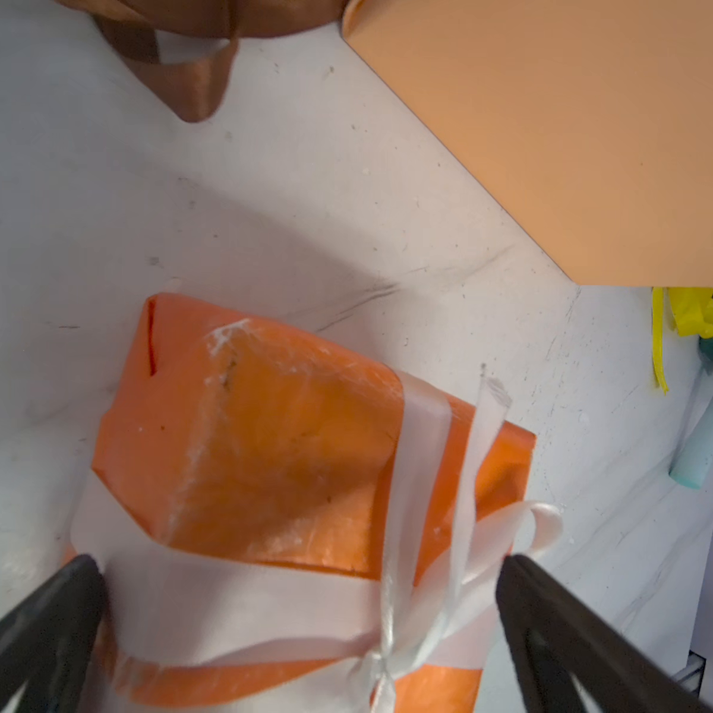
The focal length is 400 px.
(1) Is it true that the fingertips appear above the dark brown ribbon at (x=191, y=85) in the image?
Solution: no
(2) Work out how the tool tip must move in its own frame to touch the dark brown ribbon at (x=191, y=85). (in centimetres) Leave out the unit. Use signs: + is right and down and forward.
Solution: [-3.9, -10.2, +9.5]
